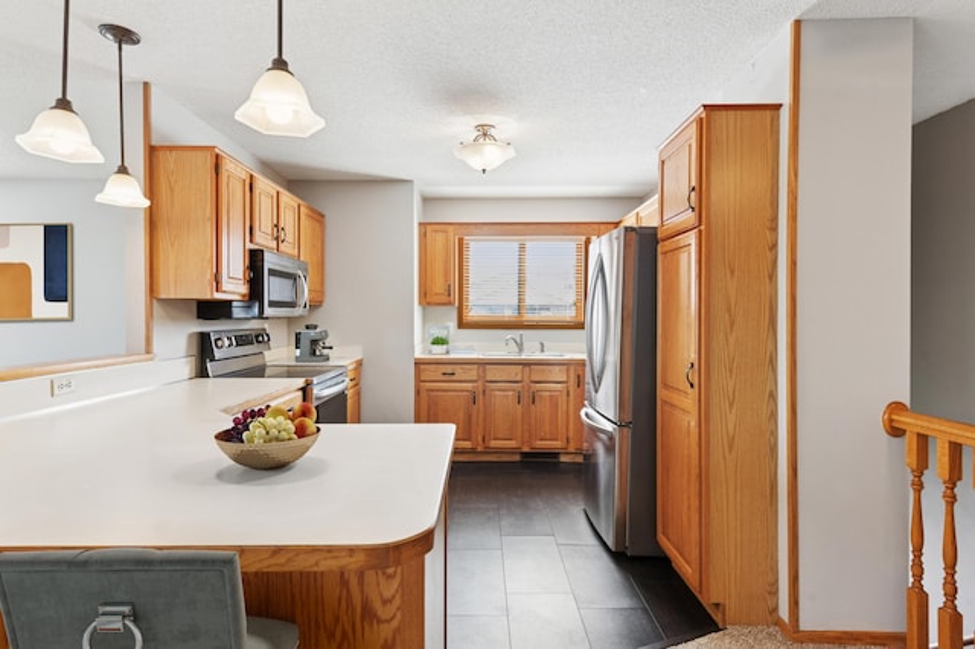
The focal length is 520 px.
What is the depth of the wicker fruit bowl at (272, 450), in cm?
121.7
